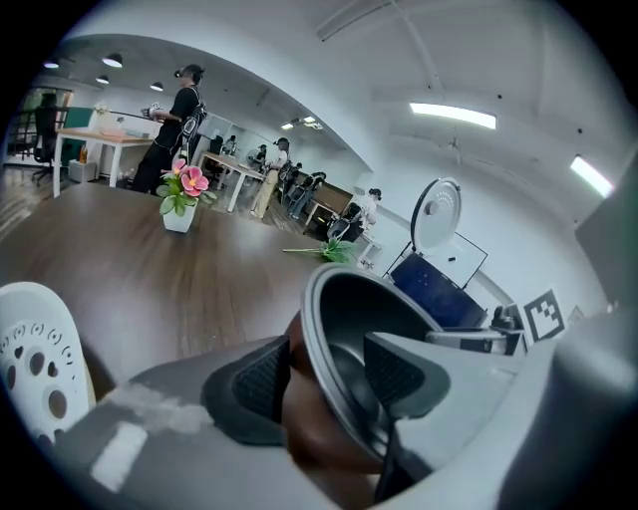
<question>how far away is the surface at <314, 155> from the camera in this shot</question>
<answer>Around 448 centimetres.</answer>
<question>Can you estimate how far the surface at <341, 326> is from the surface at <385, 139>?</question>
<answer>Around 402 centimetres.</answer>
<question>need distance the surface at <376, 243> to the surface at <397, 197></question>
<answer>Around 115 centimetres.</answer>
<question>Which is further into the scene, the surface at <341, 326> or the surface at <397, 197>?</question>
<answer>The surface at <397, 197>.</answer>
